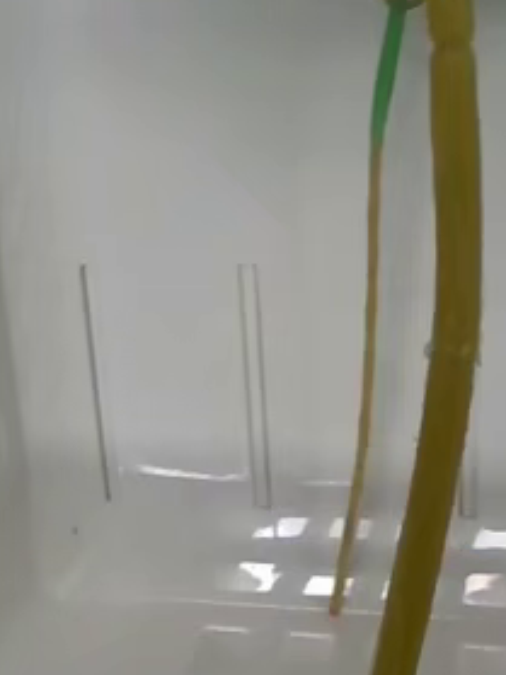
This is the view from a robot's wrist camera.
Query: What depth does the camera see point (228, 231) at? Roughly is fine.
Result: About 26 centimetres
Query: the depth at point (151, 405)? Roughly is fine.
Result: About 28 centimetres
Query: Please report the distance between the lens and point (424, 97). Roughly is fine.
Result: About 24 centimetres
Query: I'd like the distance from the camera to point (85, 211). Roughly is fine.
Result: About 27 centimetres
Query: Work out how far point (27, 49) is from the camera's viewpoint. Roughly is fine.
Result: About 26 centimetres
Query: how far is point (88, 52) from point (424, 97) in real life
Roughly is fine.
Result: About 9 centimetres
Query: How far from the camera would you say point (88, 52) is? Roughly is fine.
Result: About 26 centimetres
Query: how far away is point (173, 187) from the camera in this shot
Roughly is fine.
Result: About 26 centimetres
